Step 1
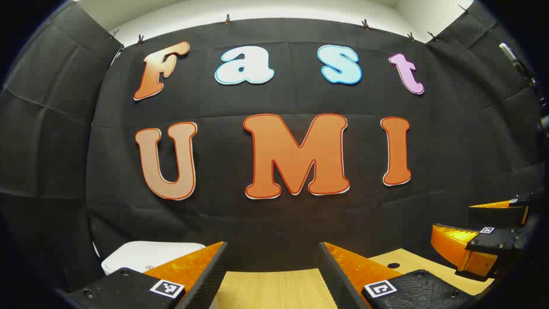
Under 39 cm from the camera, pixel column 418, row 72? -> no
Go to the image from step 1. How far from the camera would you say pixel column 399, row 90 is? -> 71.2 cm
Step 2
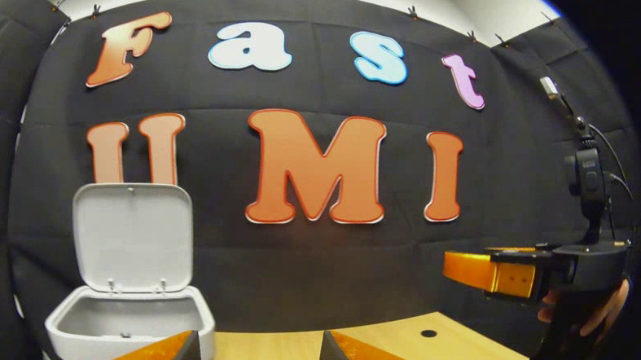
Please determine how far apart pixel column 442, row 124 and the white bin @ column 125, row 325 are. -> 109.4 cm
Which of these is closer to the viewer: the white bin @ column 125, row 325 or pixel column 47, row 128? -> the white bin @ column 125, row 325
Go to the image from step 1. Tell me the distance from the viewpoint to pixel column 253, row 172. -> 65.8 cm
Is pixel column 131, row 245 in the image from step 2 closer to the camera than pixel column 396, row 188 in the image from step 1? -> yes
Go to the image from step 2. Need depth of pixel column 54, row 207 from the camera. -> 48.1 cm
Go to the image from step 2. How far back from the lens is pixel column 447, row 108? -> 84.6 cm
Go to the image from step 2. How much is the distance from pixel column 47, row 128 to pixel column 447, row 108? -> 139.2 cm
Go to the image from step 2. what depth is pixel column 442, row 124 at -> 83.3 cm
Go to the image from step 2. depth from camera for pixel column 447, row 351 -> 53.7 cm
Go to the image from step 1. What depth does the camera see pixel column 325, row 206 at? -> 66.2 cm
